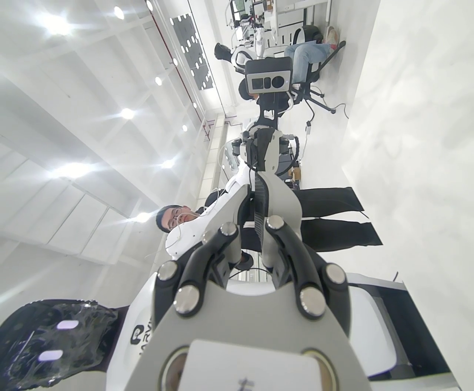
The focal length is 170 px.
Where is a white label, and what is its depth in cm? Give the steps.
Pixel: (214, 366)
Edges: (185, 365), (318, 365)
Span in the image = 318 - 185 = 133 px
Real span: about 3.6 cm
Distance from the camera = focal length * real span / span in the image = 170 * 3.6 / 133 = 4.6 cm
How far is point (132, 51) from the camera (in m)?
3.749
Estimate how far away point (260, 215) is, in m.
0.109
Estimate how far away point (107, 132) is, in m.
3.194
